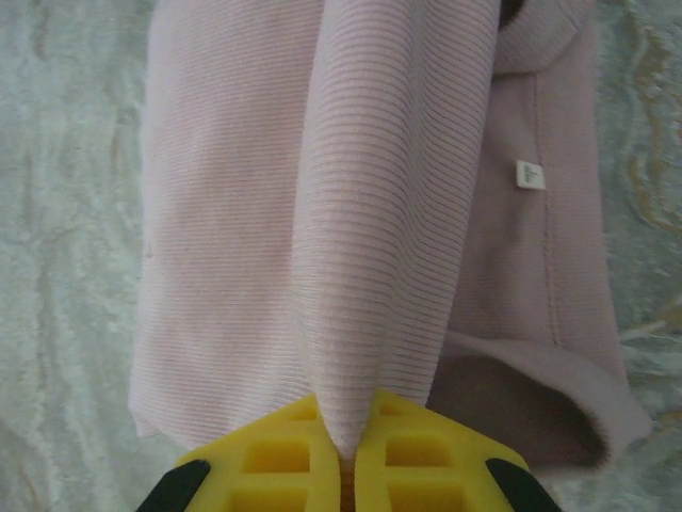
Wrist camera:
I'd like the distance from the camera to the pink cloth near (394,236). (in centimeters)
The camera is 7 cm from the pink cloth near (394,236).
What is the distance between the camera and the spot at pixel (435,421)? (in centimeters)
The depth is 8 cm.
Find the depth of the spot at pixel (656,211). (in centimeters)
Somewhere near 16 cm.
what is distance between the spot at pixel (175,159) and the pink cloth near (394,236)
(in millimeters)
approx 109 mm
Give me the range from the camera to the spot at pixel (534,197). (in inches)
The depth is 6 in.
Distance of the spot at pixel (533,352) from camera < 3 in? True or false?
false
